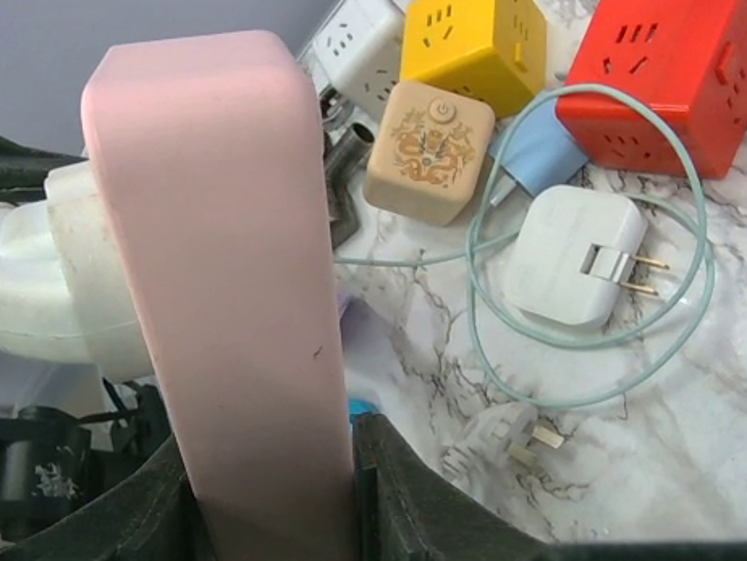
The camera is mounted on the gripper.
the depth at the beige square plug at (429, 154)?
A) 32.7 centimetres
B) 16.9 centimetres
A

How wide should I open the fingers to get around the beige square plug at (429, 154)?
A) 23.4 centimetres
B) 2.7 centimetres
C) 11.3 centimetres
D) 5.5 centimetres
D

